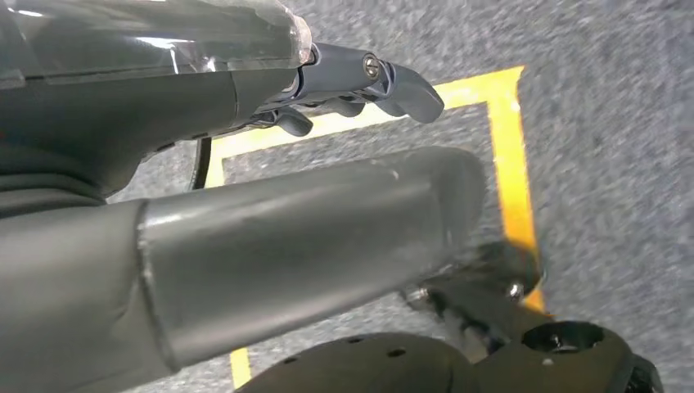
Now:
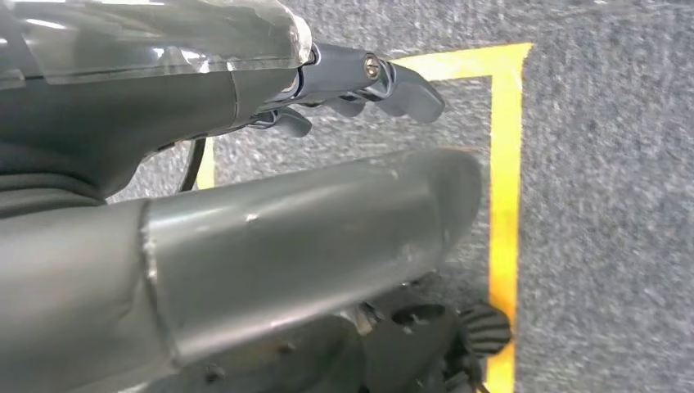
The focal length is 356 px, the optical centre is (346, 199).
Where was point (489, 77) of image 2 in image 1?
[485, 103]
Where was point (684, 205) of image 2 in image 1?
out of view
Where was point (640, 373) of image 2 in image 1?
out of view
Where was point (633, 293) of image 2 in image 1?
out of view
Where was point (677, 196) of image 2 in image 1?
out of view
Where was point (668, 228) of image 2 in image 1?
out of view
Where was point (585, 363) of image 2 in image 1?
out of view
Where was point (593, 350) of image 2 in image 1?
out of view
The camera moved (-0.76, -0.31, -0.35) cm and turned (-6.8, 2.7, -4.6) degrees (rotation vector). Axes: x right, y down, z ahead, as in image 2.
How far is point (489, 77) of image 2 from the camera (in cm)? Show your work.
In image 1: (485, 103)
Lens distortion: small
With the camera's turn undone = (485, 103) rotated by (6.8, -2.7, 4.6) degrees = (480, 69)
Disparity in x = 480 - 489 = -9 px, too small to triangulate
Depth ≈ 22.6 cm
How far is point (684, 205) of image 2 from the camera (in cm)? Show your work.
In image 1: out of view, so can't triangulate
Depth ≈ 20.8 cm
